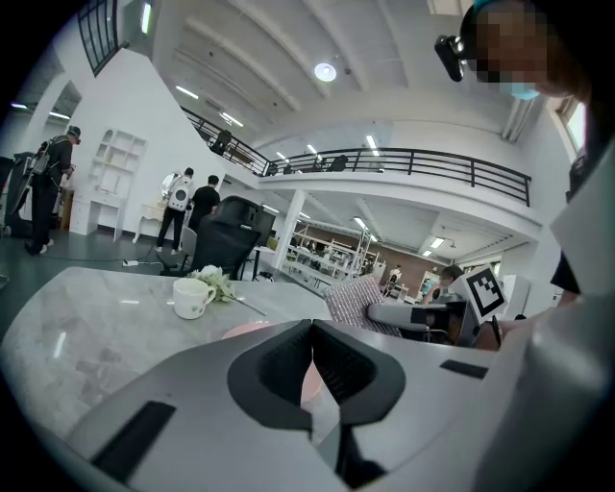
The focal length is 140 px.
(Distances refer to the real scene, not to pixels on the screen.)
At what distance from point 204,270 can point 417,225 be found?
4.684 meters

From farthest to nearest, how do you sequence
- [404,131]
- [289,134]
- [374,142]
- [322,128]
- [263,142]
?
[263,142] → [289,134] → [322,128] → [374,142] → [404,131]

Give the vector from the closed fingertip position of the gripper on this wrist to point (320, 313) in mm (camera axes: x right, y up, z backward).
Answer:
(41, -263, -561)

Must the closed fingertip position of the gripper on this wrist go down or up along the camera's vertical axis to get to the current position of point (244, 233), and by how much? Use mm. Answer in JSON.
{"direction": "up", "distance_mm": 164}

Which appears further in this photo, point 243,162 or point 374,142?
point 243,162

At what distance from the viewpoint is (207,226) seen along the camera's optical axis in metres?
0.685

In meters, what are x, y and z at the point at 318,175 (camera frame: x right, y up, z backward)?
(0.204, 1.878, -3.446)

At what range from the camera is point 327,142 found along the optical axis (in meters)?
3.925

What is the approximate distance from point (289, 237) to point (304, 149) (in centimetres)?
322.5

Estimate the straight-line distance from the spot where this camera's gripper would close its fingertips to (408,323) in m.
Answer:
0.124

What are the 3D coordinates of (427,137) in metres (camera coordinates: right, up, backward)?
(2.583, 2.471, -2.211)

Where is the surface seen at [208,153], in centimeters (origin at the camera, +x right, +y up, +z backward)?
(-231.2, 216.9, -251.8)

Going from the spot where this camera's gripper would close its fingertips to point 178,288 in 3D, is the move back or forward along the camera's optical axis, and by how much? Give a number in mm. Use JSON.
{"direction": "forward", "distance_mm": 203}

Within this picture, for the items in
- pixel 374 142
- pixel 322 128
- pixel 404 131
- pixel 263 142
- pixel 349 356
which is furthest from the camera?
pixel 263 142

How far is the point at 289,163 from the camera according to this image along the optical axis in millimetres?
4499

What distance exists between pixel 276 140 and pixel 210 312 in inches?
235.59

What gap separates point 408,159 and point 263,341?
369.3cm

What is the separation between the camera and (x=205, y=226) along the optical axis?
0.679m

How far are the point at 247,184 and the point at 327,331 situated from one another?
5.619 m

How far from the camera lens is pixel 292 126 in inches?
154.33

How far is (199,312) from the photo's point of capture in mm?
340

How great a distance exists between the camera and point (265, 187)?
4725 mm

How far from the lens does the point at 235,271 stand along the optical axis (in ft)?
3.574

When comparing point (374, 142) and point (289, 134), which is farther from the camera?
point (289, 134)

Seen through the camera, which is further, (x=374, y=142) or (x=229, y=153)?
(x=229, y=153)

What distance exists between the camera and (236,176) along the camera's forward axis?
13.978ft

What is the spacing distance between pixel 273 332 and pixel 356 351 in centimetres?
5.2
